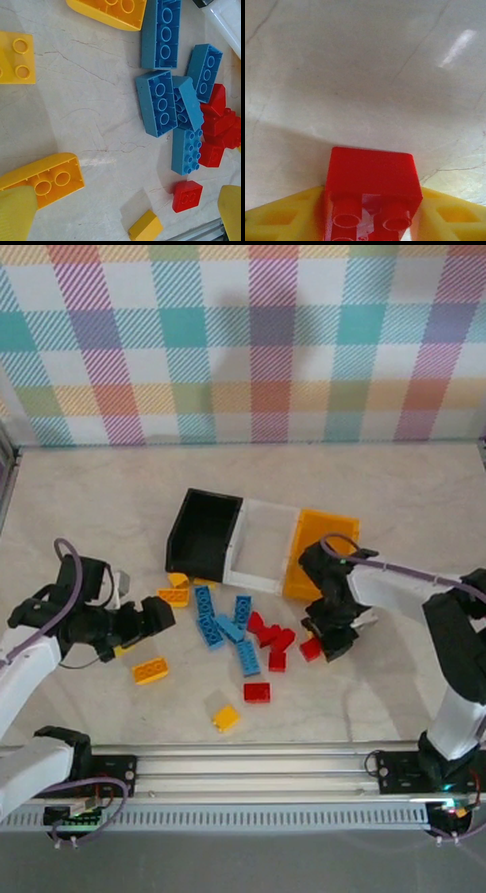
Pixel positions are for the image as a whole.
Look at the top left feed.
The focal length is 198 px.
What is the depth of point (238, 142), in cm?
30.3
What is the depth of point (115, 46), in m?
0.183
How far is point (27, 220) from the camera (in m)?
0.086
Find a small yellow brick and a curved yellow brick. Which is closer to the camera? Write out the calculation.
Small yellow brick: at (145, 227), depth ≈ 24.5 cm
Curved yellow brick: at (42, 178), depth ≈ 15.2 cm
Compare the depths: 15.2 < 24.5
Answer: curved yellow brick
